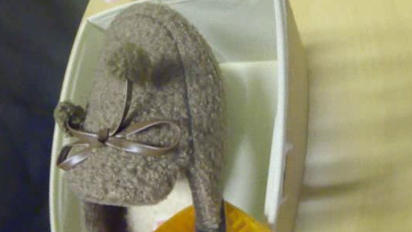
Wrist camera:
Depth-wise, the storage box at (283, 75) or the spot at pixel (350, 122): which comes first?
Options: the spot at pixel (350, 122) | the storage box at (283, 75)
the storage box at (283, 75)
Can you tell if the spot at pixel (355, 135) is closer to the camera than the spot at pixel (240, 187)?
Options: Yes | No
Yes
How far into the scene is the spot at pixel (409, 84), counting from the camera?
Options: 11.3 centimetres | 23.3 centimetres
23.3 centimetres
Can you tell if the spot at pixel (341, 87) is closer to the camera than the spot at pixel (231, 64)?
Options: No | Yes
Yes
Give the depth of the spot at pixel (406, 64) relative to the camera.
Options: 43.0 centimetres | 13.1 centimetres | 23.7 centimetres | 77.8 centimetres
23.7 centimetres
